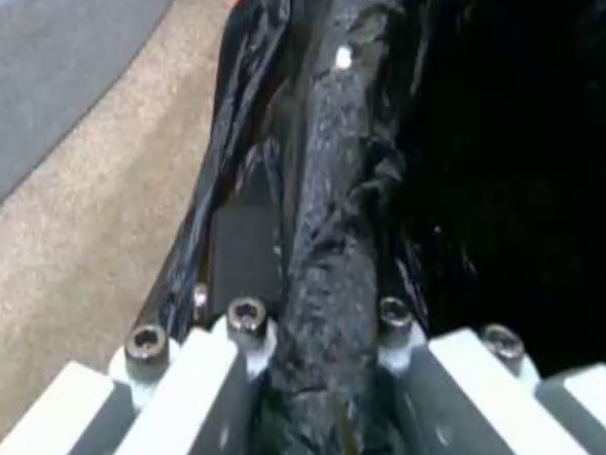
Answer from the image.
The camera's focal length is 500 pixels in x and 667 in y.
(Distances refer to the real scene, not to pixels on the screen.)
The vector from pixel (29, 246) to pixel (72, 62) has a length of 0.164 meters.
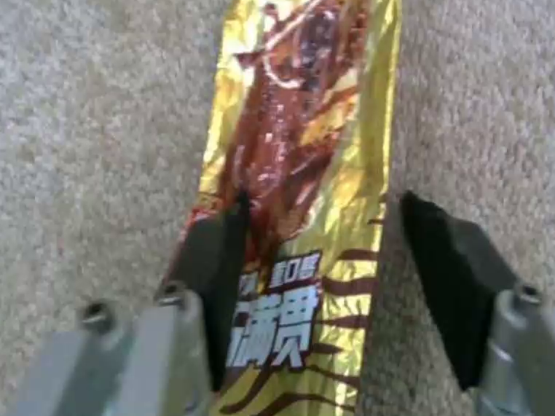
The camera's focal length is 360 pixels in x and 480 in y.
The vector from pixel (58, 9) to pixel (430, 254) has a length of 0.157 meters.
